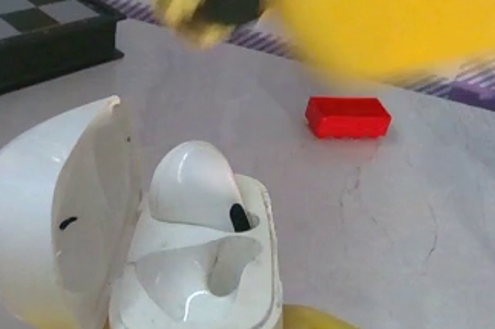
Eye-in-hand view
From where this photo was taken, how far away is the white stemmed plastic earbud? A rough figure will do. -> Close to 9 cm.
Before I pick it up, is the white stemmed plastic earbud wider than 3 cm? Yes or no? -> No
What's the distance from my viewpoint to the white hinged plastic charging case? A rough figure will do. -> The camera is 6 cm from the white hinged plastic charging case.
